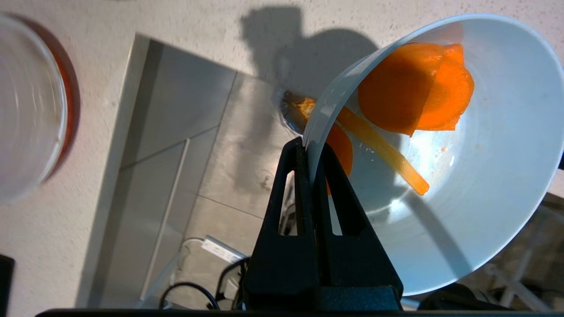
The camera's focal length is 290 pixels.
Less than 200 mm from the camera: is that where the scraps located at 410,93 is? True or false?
True.
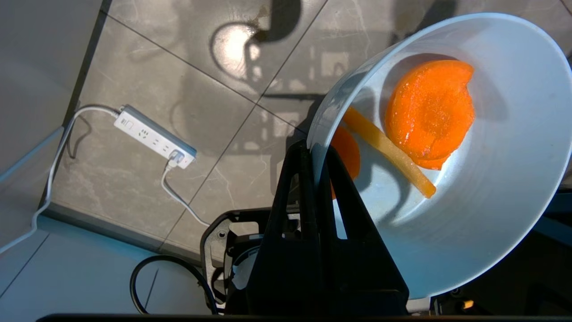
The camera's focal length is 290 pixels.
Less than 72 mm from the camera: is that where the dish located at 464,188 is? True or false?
False.
